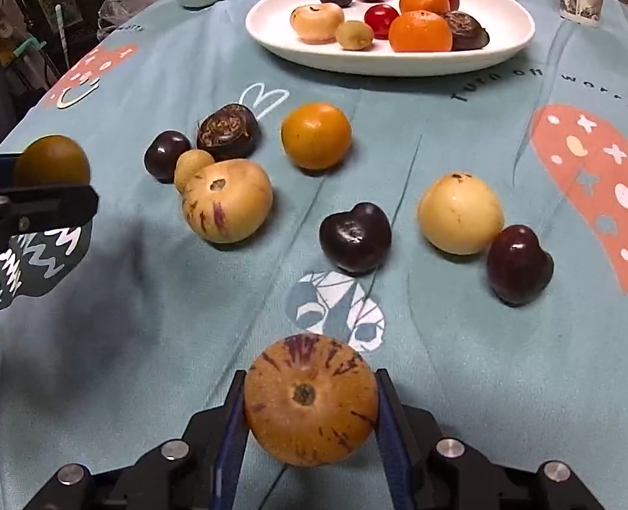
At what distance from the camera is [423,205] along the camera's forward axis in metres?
0.152

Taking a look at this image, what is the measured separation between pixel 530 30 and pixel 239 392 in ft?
1.033

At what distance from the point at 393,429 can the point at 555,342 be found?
9.9cm

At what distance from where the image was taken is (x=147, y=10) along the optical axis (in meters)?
0.467

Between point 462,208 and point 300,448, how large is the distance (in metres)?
0.107

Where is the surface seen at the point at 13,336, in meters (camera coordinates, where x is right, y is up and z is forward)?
(-0.201, -0.048, 0.178)

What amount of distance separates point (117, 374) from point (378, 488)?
131 mm

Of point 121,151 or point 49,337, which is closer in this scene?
point 49,337

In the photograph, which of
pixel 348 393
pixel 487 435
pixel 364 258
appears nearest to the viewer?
pixel 348 393

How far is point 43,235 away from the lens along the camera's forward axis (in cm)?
21.8

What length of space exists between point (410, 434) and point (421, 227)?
4.01 inches

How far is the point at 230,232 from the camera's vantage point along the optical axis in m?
0.169

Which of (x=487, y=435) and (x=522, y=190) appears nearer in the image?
(x=487, y=435)

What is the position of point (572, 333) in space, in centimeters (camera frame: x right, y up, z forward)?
(11.6, -3.2, 13.1)

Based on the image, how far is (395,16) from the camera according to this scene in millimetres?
249

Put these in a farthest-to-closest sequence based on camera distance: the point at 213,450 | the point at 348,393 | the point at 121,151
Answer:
1. the point at 121,151
2. the point at 348,393
3. the point at 213,450

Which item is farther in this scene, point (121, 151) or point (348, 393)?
point (121, 151)

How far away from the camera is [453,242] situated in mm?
146

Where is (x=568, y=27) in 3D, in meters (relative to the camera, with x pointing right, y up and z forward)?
(0.280, 0.264, 0.274)

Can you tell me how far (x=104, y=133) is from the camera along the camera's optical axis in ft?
0.903

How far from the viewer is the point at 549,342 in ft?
0.433

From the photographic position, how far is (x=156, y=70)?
319 millimetres
